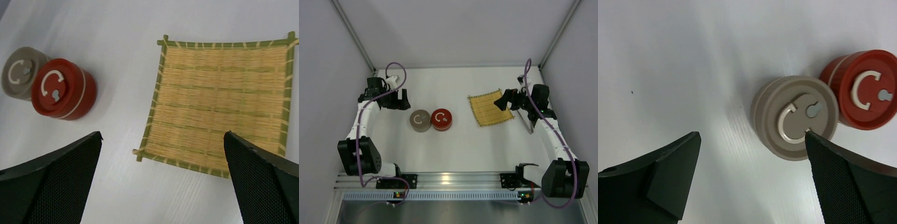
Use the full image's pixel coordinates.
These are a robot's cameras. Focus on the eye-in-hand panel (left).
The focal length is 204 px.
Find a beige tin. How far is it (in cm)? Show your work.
Position in the image: (20, 74)
Opposite edges: (11, 96), (33, 48)
Size in pixels = √((33 - 11)² + (96 - 48)²) = 53 px
Real size ≈ 11.5 cm
Depth = focal length · real size / size in pixels = 204 · 11.5 / 53 = 44.3 cm
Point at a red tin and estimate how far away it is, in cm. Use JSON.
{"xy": [60, 88], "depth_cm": 37.6}
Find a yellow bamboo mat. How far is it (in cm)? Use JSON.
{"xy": [220, 112], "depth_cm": 31.6}
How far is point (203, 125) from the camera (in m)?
0.322
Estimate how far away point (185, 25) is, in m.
0.383
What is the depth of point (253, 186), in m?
0.103
